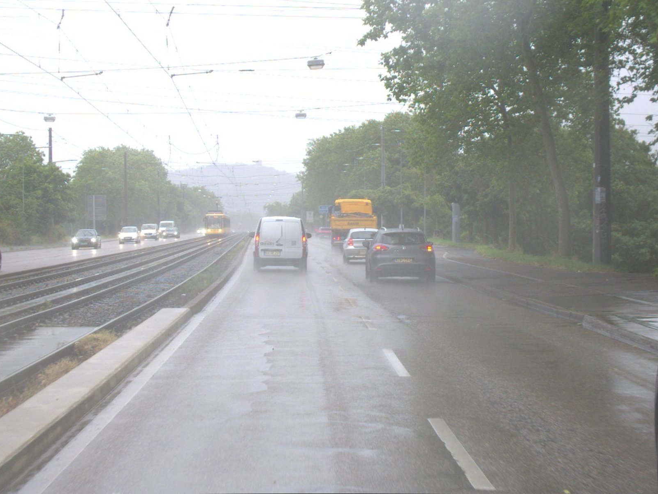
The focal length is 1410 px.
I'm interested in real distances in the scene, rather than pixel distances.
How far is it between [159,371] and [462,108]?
127 ft

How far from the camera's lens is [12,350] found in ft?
64.2

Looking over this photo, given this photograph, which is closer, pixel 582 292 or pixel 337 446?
pixel 337 446

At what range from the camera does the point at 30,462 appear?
28.0 feet

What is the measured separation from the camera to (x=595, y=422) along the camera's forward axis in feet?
36.8

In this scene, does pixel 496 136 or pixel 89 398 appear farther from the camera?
pixel 496 136

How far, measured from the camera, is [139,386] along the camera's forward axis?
1328 cm

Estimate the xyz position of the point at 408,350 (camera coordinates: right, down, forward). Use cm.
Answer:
(96, 125, 1706)

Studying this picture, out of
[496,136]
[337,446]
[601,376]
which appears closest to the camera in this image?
[337,446]

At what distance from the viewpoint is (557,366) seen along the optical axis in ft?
50.7

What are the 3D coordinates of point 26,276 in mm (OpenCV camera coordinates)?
(-8872, 843, 41248)

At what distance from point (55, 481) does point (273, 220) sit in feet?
118

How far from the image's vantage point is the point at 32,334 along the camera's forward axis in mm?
21018

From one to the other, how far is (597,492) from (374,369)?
22.7 feet

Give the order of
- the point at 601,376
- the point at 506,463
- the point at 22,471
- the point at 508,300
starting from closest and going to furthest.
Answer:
the point at 22,471 < the point at 506,463 < the point at 601,376 < the point at 508,300

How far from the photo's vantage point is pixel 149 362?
14.8m

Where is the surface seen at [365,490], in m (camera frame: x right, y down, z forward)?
(0.21, 1.42, 8.27)

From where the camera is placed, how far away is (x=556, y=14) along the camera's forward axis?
4237cm

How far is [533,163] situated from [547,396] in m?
45.9

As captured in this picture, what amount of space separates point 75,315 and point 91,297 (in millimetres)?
5659

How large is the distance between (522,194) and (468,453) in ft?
148

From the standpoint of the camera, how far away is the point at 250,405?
1196 centimetres

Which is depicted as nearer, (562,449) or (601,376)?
(562,449)
